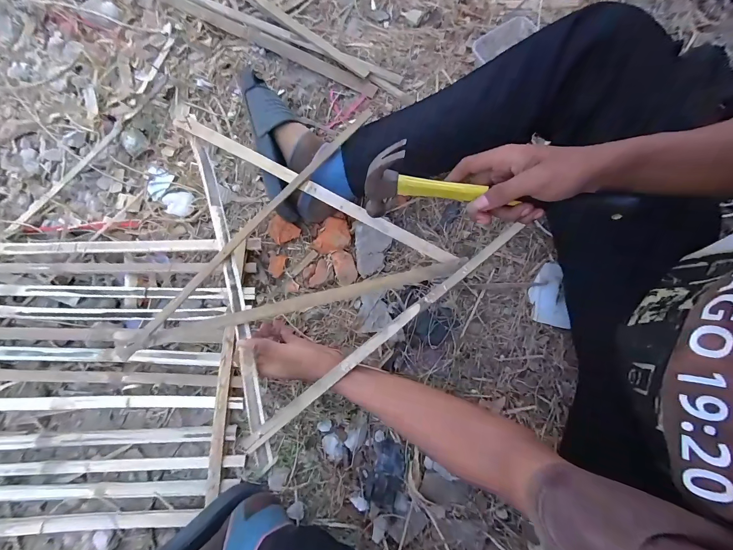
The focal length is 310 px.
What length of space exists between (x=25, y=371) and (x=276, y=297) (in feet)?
1.312

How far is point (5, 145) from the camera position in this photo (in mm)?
583

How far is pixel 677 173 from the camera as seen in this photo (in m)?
0.287

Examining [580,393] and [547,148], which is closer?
[547,148]

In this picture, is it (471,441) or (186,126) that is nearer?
(471,441)

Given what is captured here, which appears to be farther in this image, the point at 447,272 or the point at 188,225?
the point at 188,225

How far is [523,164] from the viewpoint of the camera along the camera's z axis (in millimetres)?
294

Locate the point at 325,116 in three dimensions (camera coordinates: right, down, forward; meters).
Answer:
(-0.077, -0.295, 0.575)

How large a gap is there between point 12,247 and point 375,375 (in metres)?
0.627

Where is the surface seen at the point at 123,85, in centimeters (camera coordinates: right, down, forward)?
(-48.1, -37.6, 61.2)

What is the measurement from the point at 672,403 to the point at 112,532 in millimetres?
682

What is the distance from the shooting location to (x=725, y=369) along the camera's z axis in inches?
8.01

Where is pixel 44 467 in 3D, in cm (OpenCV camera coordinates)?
(-47.4, 28.4, 45.5)

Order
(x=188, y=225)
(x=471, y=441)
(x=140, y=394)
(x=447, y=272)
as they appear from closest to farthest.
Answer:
(x=471, y=441), (x=447, y=272), (x=140, y=394), (x=188, y=225)

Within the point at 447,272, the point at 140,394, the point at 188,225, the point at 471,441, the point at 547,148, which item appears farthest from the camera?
the point at 188,225

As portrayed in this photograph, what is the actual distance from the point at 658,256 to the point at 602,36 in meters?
0.290

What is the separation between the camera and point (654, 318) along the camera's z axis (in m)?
0.273

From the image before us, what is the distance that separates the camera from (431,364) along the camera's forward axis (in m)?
0.492

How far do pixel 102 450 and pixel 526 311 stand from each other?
0.707m

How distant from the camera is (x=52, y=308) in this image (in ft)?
1.660

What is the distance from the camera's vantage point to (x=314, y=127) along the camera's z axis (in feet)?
1.858

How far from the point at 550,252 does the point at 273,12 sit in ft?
2.209

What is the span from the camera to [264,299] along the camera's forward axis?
528 mm
